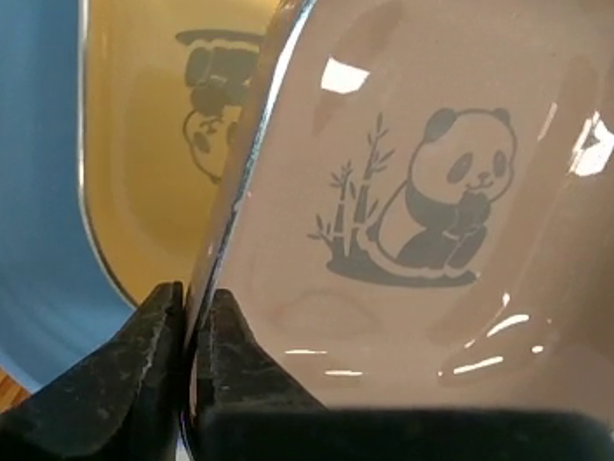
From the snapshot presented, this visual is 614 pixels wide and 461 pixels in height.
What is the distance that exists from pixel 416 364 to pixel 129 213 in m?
0.093

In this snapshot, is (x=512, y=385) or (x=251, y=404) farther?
(x=512, y=385)

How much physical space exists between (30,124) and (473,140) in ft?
0.397

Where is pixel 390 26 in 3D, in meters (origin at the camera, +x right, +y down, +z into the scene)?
(0.019, -0.049, 0.166)

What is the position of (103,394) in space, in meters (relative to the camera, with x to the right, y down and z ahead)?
(-0.026, 0.021, 0.084)

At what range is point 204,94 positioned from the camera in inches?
7.61

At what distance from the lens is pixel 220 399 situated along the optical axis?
0.084 meters

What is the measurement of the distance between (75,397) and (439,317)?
139 millimetres

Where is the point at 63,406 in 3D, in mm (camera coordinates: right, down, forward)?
(-29, 21, 79)

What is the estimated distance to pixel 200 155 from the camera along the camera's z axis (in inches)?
7.70

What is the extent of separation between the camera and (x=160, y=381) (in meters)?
0.092

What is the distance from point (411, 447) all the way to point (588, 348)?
20.1cm

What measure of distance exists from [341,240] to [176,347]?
8.0cm

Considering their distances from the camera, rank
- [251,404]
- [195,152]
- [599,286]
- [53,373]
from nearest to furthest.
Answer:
[251,404] → [53,373] → [195,152] → [599,286]

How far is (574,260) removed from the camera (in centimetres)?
21.4

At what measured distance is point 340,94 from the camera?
0.168 m

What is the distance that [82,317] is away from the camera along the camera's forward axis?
0.189 metres

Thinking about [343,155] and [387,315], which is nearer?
[343,155]

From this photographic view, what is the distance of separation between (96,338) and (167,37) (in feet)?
0.285

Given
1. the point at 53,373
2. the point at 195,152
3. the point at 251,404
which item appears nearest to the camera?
the point at 251,404

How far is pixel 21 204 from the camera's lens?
182mm

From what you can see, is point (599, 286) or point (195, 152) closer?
point (195, 152)

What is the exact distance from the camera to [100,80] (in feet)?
0.568
